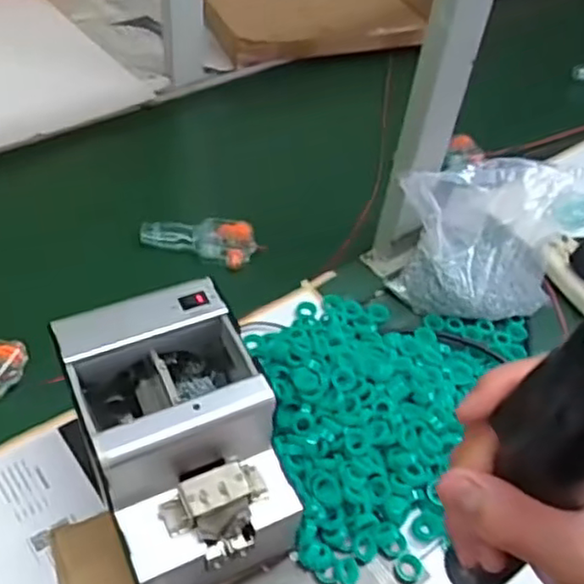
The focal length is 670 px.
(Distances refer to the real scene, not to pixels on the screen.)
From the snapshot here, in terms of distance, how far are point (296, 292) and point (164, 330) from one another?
249 mm

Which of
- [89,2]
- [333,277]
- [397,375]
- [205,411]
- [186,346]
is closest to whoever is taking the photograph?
[205,411]

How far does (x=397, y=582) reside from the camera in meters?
0.53

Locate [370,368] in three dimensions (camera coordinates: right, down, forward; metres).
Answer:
(0.072, 0.070, 0.613)

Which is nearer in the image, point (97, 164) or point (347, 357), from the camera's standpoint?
point (347, 357)

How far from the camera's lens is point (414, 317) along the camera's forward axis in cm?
70.7

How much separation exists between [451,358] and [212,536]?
1.055 ft

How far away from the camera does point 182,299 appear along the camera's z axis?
0.50 m

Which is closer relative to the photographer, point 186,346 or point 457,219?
point 186,346

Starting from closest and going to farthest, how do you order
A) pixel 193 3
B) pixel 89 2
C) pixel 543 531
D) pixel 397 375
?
pixel 543 531 < pixel 397 375 < pixel 193 3 < pixel 89 2

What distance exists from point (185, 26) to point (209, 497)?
0.67m

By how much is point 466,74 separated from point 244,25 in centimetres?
65.4

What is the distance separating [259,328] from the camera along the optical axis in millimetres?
680

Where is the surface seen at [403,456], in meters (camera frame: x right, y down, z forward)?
(0.096, 0.141, 0.569)

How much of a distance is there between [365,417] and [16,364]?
32.6cm

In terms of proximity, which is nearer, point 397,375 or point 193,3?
point 397,375

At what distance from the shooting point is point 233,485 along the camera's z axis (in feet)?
1.51

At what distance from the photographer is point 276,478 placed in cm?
48.7

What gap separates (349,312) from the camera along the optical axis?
69.6cm

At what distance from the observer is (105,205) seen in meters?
0.80

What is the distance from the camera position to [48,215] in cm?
80.0

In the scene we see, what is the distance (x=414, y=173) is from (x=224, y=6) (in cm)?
65.7

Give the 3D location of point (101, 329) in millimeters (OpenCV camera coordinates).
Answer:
(-136, 27, 483)
